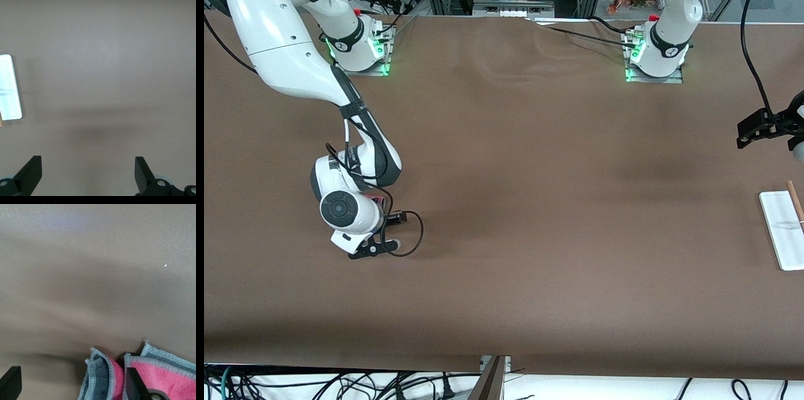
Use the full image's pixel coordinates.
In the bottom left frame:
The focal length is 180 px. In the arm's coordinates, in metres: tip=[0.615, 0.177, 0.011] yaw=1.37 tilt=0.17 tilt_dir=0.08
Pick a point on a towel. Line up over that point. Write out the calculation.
Towel: at (172, 384)
Going straight down, the gripper lands at: (75, 360)
Error right in the image ≈ 0.099 m
Error up in the image ≈ -0.029 m
Image right, in the arm's axes = (cos(yaw), sin(yaw)) = (cos(1.37), sin(1.37)) = (0.199, 0.980)
Image up, in the arm's axes = (-sin(yaw), cos(yaw)) = (-0.980, 0.199)
Move = error right × image right + error up × image up = 0.099 × (0.199, 0.980) + (-0.029) × (-0.980, 0.199) = (0.048, 0.091) m
New position = tip + move = (0.615, 0.177) + (0.048, 0.091) = (0.663, 0.268) m
Length of the move = √(0.048² + 0.091²) = 0.103 m
Lined up before the move (within 0.02 m)? 0.103 ≥ 0.02, so no
